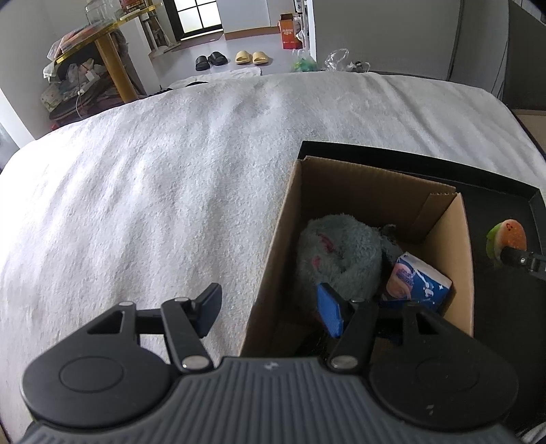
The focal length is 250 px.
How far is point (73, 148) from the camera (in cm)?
49.3
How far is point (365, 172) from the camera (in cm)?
18.8
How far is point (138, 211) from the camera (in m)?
0.33
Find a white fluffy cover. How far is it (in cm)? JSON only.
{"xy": [153, 178], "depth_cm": 36.5}
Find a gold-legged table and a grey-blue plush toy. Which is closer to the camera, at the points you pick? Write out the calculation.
Gold-legged table: at (102, 44), depth ≈ 63.0 cm
Grey-blue plush toy: at (337, 256), depth ≈ 18.5 cm
Compare the depths: 18.5 < 63.0
Closer: grey-blue plush toy
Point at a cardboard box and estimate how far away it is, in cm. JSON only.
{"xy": [283, 239], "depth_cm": 17.7}
